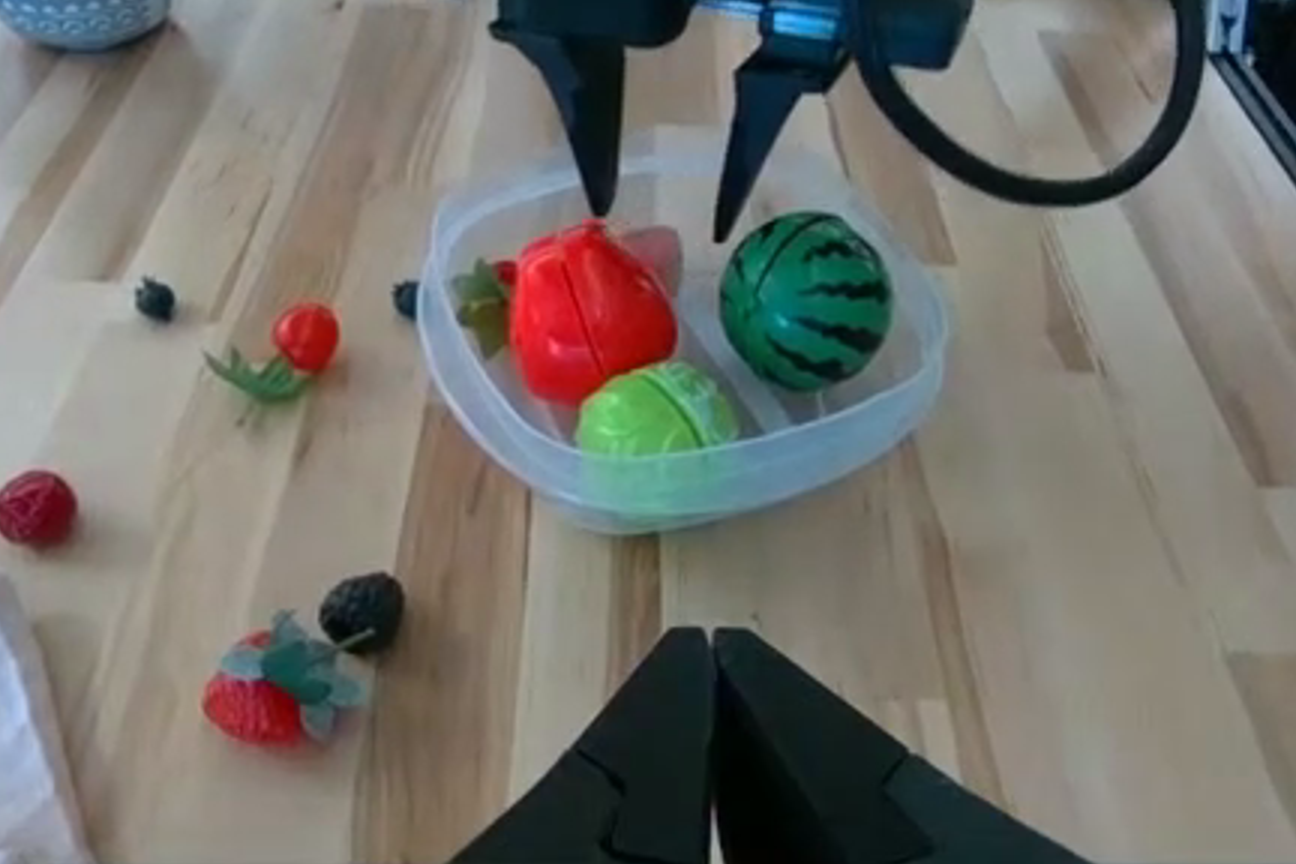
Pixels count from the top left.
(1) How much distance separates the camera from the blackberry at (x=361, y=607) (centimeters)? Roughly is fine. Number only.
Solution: 29
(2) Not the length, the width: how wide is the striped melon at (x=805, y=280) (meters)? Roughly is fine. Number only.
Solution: 0.06
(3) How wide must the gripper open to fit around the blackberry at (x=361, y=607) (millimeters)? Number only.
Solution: 26
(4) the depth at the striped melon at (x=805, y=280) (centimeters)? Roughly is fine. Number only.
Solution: 32
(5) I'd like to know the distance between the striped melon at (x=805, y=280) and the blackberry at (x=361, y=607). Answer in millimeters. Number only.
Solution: 176
